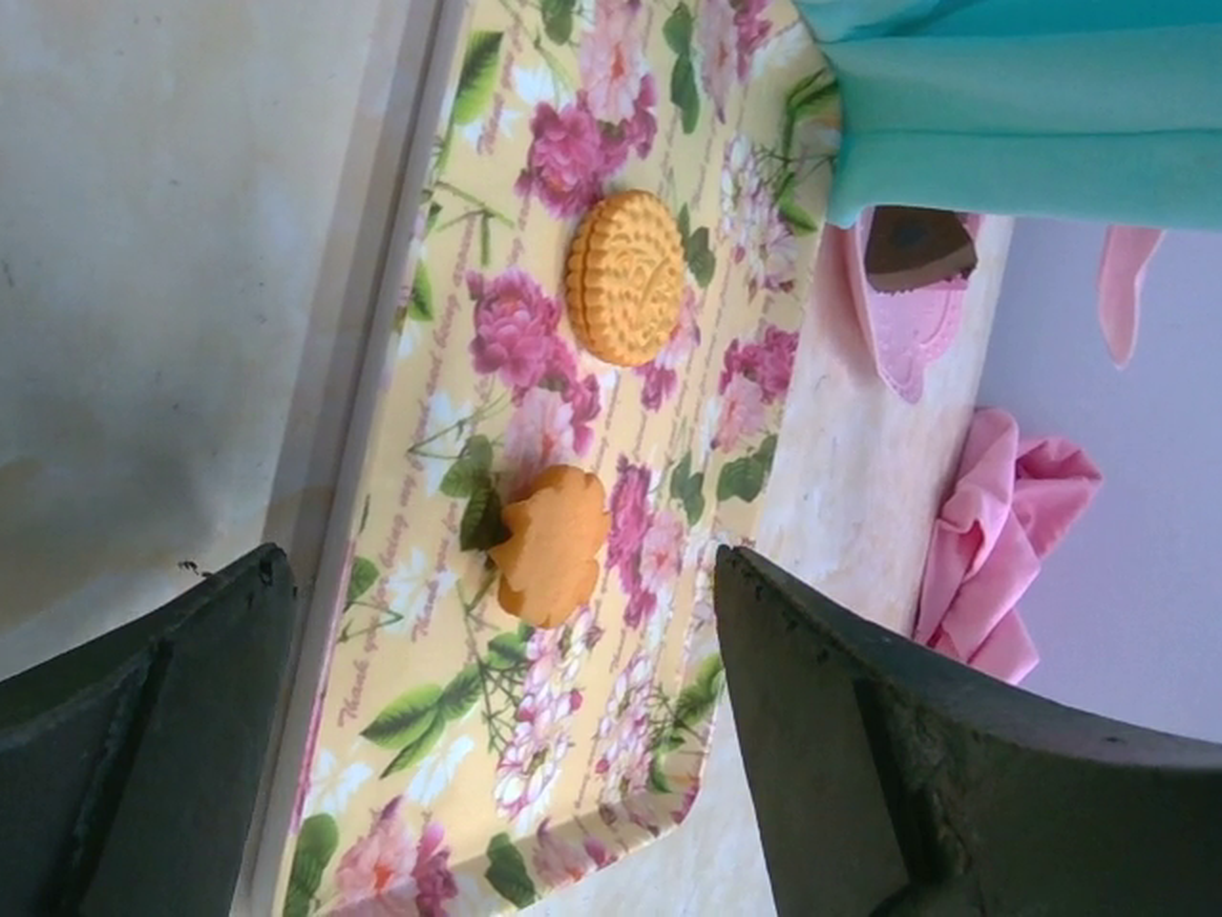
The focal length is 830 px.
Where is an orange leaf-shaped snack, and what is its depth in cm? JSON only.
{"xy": [558, 524], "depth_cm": 21.4}
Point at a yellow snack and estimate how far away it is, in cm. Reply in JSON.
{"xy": [627, 256], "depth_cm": 22.2}
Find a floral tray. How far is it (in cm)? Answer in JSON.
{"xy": [503, 746], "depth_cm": 23.8}
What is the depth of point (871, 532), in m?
0.533
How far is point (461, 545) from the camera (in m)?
0.208
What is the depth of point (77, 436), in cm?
13.4
